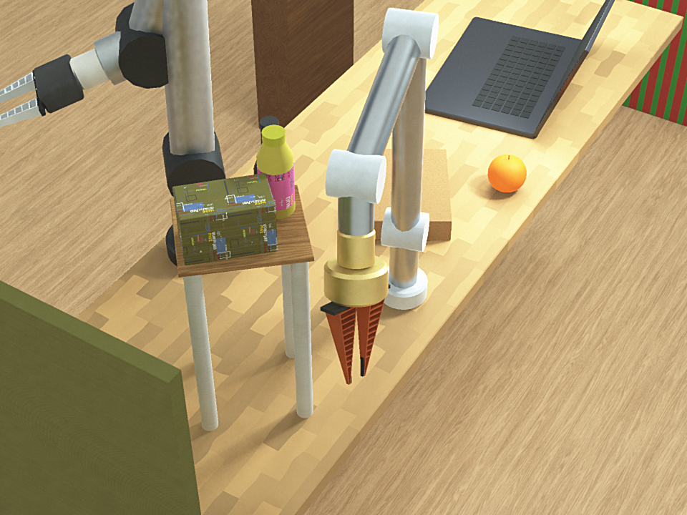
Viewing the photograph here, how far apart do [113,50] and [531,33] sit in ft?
3.451

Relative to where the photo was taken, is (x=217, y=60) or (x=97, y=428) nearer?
(x=97, y=428)

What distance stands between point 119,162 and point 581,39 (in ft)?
5.162

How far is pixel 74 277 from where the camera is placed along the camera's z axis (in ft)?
10.451

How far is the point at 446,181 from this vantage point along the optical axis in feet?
6.850

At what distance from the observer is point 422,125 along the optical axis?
1686 millimetres

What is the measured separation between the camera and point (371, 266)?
5.028 ft

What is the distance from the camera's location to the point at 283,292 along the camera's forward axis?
5.761 feet

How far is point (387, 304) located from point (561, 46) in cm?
82.1

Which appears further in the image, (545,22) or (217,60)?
(217,60)

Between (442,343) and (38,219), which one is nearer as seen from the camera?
(442,343)

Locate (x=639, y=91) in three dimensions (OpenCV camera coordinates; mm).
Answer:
(900, -504, 3679)

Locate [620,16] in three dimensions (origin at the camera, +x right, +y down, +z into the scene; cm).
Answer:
(58.6, -51.2, 256.3)

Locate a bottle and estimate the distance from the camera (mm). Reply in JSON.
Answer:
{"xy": [278, 169], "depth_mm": 1540}

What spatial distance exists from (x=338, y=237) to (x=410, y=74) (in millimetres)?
231

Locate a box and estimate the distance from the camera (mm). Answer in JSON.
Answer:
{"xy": [225, 219], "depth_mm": 1494}

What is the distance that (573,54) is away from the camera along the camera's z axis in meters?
2.433

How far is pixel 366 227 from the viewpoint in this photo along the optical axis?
1503 mm

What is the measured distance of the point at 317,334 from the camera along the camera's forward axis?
6.171ft
